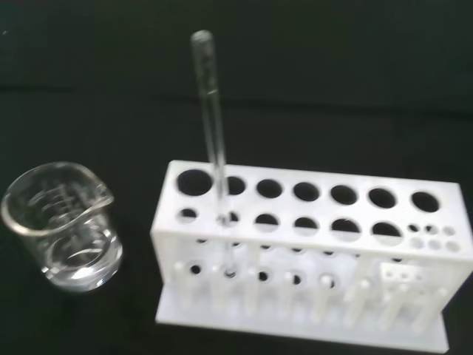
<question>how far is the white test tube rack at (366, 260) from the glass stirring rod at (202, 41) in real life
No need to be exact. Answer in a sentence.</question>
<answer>The vector from the glass stirring rod at (202, 41) to the white test tube rack at (366, 260) has a length of 202 millimetres.</answer>
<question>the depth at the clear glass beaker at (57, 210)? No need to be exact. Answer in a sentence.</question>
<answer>The clear glass beaker at (57, 210) is at a depth of 385 millimetres.</answer>
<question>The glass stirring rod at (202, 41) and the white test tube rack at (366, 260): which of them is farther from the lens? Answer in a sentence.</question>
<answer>Of the glass stirring rod at (202, 41) and the white test tube rack at (366, 260), the one farther from the camera is the white test tube rack.</answer>
